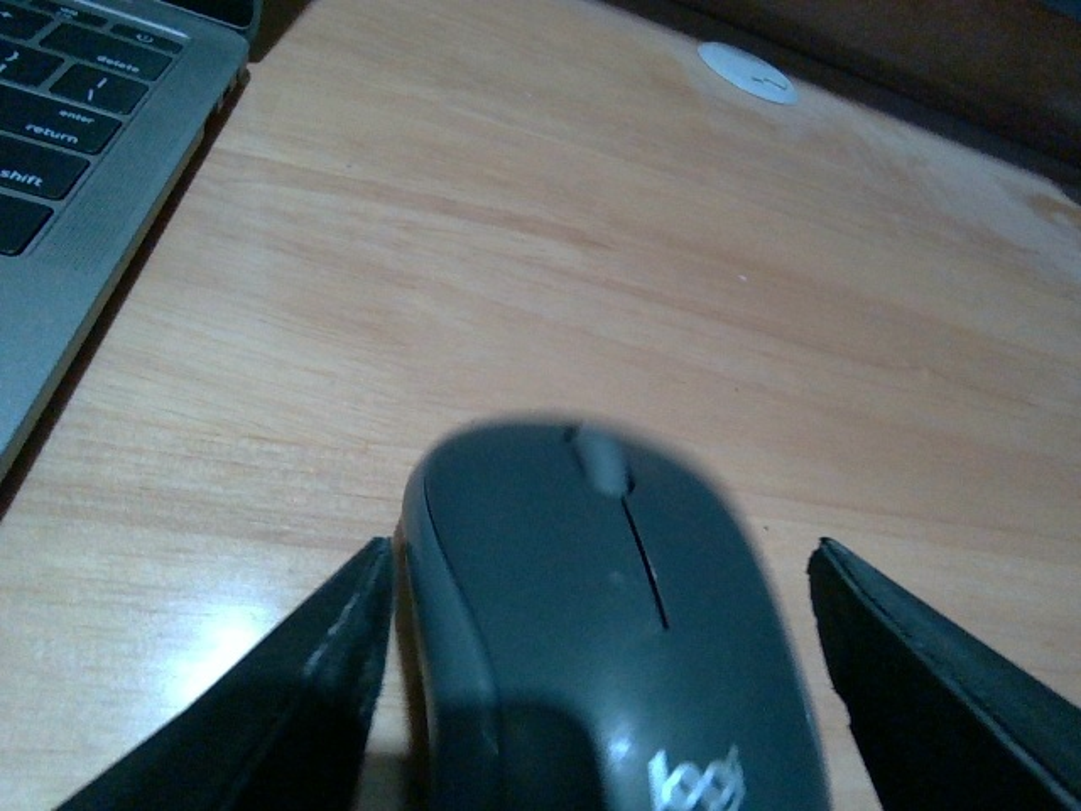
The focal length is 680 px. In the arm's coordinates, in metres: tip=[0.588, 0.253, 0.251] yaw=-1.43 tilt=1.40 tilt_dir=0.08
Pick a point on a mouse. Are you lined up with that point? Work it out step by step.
Mouse: pixel (593, 658)
Where the gripper would land, going straight down: (594, 564)
Offset right in the picture ~ -0.001 m
Offset up in the picture ~ -0.016 m
Picture right, in the arm's axes = (cos(yaw), sin(yaw)) = (cos(-1.43), sin(-1.43)) = (0.140, -0.990)
Picture up, in the arm's axes = (-sin(yaw), cos(yaw)) = (0.990, 0.140)
Move = offset right * picture right + offset up * picture up = -0.001 * (0.140, -0.990) + (-0.016) * (0.990, 0.140) = (-0.016, -0.001) m
New position = tip + move = (0.588, 0.253) + (-0.016, -0.001) = (0.572, 0.252) m
Distance to move = sqrt((-0.016)**2 + (-0.001)**2) = 0.016 m
Lined up (within 0.02 m)? 0.016 < 0.02, so yes
